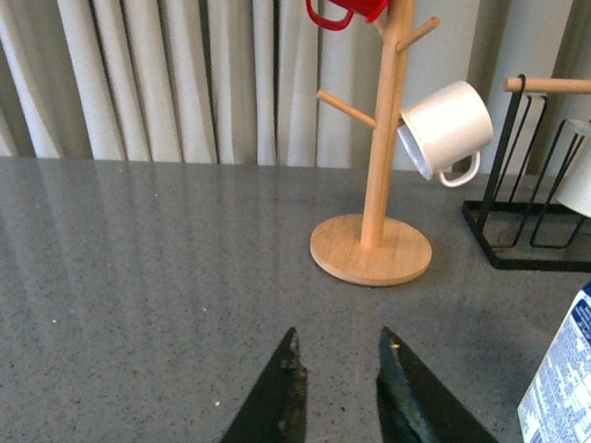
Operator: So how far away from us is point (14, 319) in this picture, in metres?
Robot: 0.388 metres.
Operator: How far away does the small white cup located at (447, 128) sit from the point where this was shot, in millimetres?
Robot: 410 millimetres.
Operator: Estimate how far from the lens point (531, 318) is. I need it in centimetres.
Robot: 41.6 centimetres.
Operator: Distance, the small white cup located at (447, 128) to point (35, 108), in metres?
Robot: 0.577 metres.
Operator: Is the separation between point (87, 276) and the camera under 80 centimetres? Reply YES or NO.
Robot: YES.
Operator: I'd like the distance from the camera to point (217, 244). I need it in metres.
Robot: 0.510 metres.
